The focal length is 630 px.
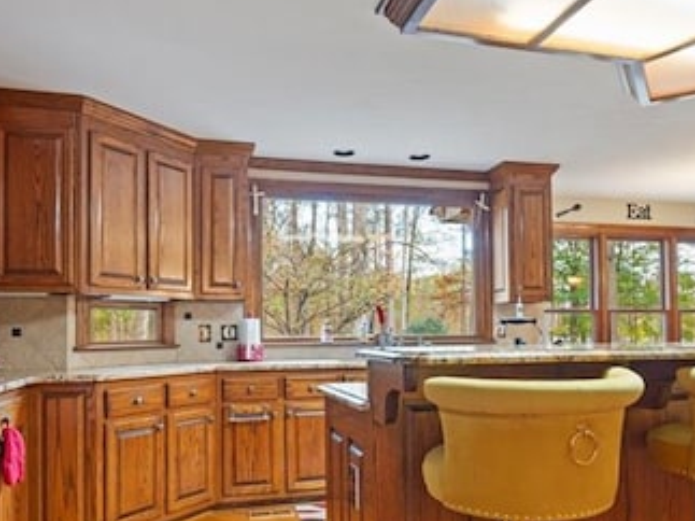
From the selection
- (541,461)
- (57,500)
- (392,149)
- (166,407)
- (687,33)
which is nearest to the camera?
(541,461)

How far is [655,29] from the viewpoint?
2.30 meters

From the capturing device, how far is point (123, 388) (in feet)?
10.8

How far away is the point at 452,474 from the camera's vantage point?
1.51 meters

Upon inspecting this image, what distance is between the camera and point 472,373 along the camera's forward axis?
1872mm

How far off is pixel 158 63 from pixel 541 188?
3.22 meters

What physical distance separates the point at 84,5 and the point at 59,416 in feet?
6.25

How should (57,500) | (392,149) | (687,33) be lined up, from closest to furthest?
(687,33) → (57,500) → (392,149)

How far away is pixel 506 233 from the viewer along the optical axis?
5057mm

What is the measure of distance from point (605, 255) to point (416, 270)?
2.37m

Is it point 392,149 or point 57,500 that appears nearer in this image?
point 57,500

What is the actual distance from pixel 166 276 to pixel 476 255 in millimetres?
2594

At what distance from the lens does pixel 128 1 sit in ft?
8.31

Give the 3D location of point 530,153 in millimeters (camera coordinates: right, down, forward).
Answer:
(1363, -775, 4821)

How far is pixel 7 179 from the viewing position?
3.32 meters

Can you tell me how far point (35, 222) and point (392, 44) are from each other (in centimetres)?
205

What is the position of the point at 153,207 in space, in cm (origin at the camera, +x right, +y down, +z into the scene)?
(-120, -31, 390)

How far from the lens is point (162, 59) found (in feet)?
10.0

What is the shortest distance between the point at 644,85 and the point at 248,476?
10.0 ft

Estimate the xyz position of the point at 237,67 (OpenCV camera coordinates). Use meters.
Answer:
(-0.54, -0.93, 3.18)

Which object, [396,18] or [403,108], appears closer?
[396,18]

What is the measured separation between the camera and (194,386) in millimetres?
3760

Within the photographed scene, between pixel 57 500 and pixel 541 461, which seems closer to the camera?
pixel 541 461
